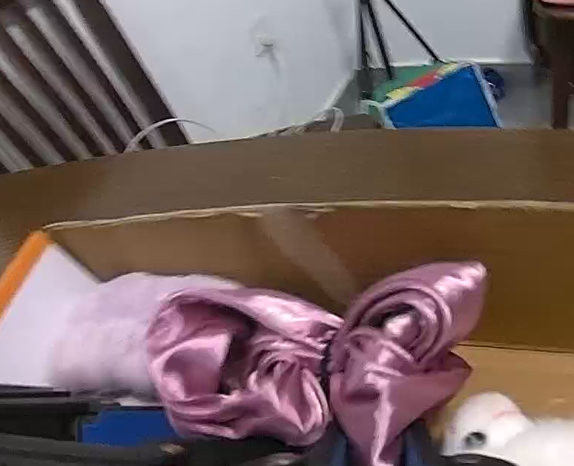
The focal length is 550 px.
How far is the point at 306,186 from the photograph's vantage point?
0.317 metres

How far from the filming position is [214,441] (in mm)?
150

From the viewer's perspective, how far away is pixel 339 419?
0.136 metres

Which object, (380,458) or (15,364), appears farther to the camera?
(15,364)

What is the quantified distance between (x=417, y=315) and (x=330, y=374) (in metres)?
0.030

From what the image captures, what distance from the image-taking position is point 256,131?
1.404m

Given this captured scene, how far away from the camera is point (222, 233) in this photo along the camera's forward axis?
21.1cm

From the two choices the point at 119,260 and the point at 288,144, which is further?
the point at 288,144

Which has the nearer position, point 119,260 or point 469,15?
point 119,260

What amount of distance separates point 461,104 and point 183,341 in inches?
48.33

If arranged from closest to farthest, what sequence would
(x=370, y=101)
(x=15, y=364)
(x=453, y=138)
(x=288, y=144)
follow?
(x=15, y=364) → (x=453, y=138) → (x=288, y=144) → (x=370, y=101)

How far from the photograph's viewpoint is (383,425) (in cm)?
12.4

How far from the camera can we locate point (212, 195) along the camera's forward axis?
1.150 feet

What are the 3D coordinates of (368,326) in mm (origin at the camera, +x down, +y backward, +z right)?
(25, -145, 22)

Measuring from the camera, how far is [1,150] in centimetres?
74.4

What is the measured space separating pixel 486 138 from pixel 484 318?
5.33 inches

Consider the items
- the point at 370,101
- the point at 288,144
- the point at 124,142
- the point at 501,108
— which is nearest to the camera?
the point at 288,144

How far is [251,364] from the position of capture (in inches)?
6.30

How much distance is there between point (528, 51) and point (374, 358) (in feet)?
5.407

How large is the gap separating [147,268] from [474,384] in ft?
0.491

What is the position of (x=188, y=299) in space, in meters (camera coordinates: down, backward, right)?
(0.021, -0.173, -0.031)

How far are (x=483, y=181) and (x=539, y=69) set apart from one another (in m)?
1.490

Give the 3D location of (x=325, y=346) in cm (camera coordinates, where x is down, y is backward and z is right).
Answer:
(3.3, -15.7, 1.1)
